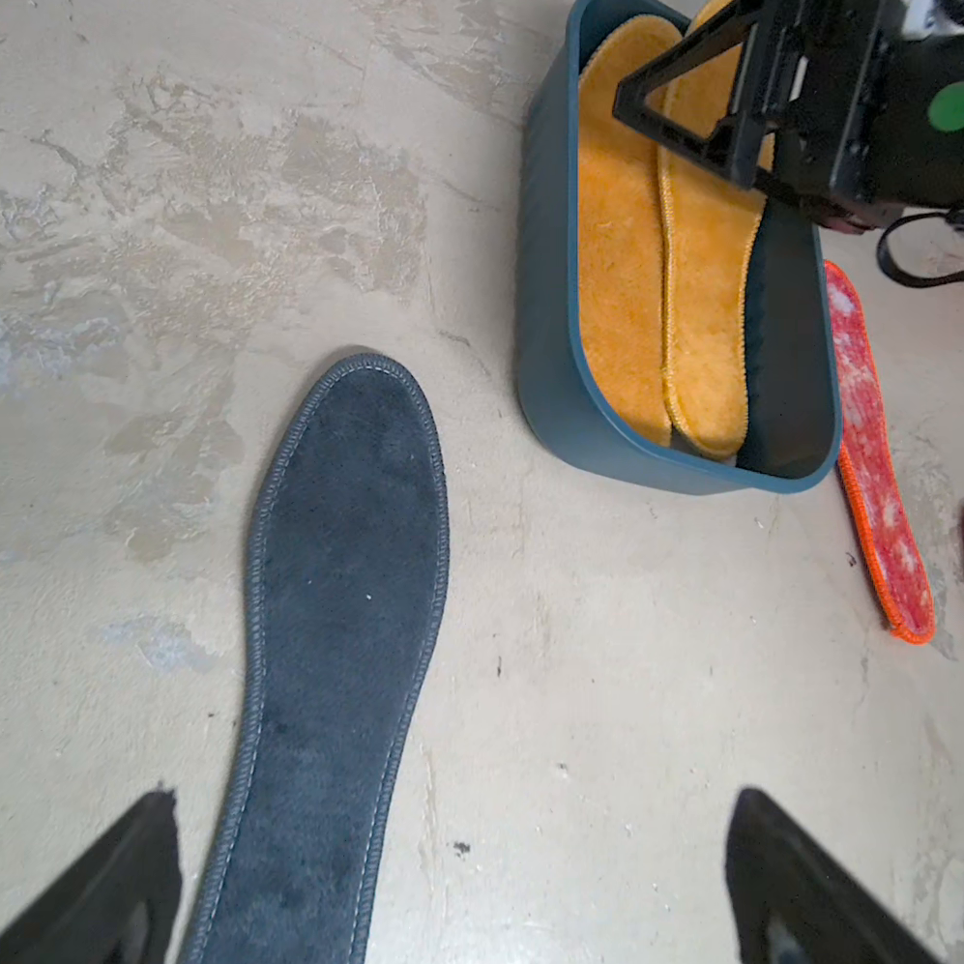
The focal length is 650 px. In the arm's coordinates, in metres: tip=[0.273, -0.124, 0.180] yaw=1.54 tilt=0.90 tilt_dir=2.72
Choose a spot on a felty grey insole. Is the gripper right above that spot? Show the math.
Felty grey insole: pixel (349, 532)
Going straight down, the gripper lands at: (263, 746)
Offset right in the picture ≈ 0.026 m
Offset up in the picture ≈ 0.075 m
Picture right, in the arm's axes = (cos(yaw), sin(yaw)) = (cos(1.54), sin(1.54)) = (0.031, 1.000)
Picture up, in the arm's axes = (-sin(yaw), cos(yaw)) = (-1.000, 0.031)
Move = offset right × picture right + offset up × picture up = 0.026 × (0.031, 1.000) + 0.075 × (-1.000, 0.031) = (-0.074, 0.028) m
Goal = tip + move = (0.273, -0.124) + (-0.074, 0.028) = (0.199, -0.096) m
Length of the move = √((-0.074)² + 0.028²) = 0.079 m
Lined up (within 0.02 m)? 0.079 ≥ 0.02, so no
